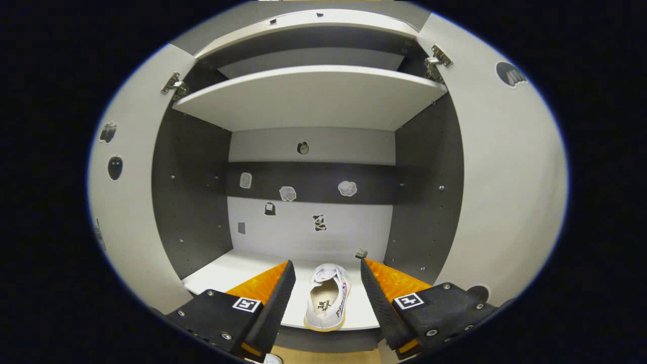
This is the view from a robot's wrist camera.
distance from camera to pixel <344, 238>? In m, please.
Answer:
0.439 metres
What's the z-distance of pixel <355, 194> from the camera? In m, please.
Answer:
0.429 metres
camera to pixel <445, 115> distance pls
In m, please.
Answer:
0.173 metres
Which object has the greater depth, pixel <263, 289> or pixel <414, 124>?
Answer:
Pixel <414, 124>
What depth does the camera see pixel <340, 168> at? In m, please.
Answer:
0.425 metres
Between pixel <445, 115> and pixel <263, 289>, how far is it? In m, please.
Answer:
0.325 metres
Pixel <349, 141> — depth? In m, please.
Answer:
0.419 metres
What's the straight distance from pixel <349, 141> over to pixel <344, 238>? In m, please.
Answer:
0.309 metres
